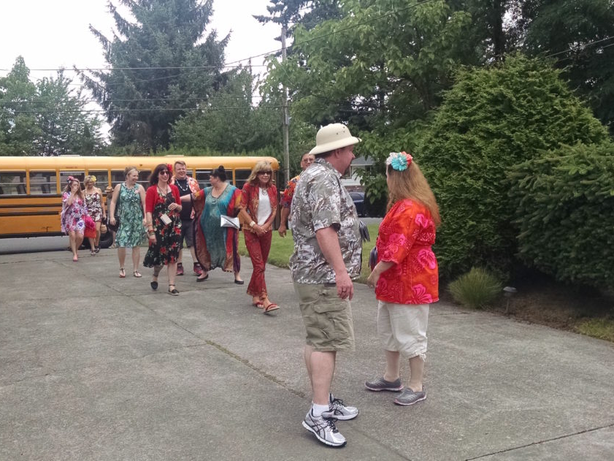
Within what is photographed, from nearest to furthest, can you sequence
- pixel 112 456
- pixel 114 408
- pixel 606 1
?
pixel 112 456 < pixel 114 408 < pixel 606 1

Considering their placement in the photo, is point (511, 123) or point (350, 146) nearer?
point (350, 146)

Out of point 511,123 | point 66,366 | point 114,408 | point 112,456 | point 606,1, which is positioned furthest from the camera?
point 606,1

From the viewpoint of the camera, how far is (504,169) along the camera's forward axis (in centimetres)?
767

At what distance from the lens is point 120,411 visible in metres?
4.44

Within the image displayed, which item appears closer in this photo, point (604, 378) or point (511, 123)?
point (604, 378)

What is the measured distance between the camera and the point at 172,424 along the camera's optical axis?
13.8 feet

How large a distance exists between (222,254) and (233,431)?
18.5 feet

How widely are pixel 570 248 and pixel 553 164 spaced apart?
0.99 metres

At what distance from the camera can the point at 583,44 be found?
17207 millimetres

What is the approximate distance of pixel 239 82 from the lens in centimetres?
3274

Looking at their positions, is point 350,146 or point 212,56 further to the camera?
point 212,56

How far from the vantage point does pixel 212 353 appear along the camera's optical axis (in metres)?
5.93

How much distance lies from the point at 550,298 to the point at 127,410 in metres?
4.94

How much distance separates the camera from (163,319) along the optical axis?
736 centimetres

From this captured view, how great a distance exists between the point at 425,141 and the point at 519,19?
467 inches

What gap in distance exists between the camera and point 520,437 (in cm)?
400

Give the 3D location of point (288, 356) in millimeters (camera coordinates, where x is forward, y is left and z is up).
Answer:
(5810, 155, -1060)

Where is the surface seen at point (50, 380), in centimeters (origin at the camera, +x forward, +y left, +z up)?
(516, 194, -113)

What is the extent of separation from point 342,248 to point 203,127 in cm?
2917

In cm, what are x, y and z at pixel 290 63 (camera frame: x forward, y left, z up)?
(2060, 48, 500)

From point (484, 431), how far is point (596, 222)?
3.17 meters

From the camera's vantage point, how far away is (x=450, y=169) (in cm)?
805
